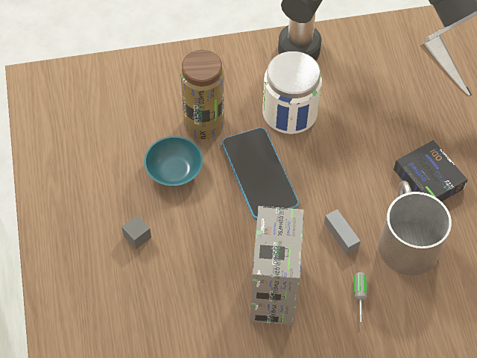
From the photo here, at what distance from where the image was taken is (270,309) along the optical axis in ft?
4.161

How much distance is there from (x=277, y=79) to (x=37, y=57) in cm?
151.1

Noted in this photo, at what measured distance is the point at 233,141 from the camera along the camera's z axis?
1.457 m

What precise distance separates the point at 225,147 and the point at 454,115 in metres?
0.368

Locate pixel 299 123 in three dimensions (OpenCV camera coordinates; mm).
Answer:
(94, -85, 1447)

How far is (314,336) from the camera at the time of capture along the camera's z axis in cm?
130.1

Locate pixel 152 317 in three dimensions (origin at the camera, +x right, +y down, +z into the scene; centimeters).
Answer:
(-12.0, 19.2, 131.4)

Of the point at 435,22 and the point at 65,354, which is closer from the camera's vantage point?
the point at 65,354

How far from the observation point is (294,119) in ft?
4.710

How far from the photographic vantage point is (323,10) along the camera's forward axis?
2.851 meters

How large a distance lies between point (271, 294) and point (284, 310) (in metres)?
0.051

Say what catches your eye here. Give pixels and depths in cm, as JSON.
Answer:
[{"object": "jar", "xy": [203, 94], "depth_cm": 136.2}, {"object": "phone", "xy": [258, 171], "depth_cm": 143.0}]

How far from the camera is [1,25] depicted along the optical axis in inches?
110.62

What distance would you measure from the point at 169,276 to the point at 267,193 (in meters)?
0.194

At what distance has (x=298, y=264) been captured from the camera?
1.190m

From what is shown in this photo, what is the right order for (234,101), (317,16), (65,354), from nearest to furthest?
1. (65,354)
2. (234,101)
3. (317,16)

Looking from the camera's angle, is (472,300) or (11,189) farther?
(11,189)

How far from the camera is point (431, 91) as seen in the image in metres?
1.520
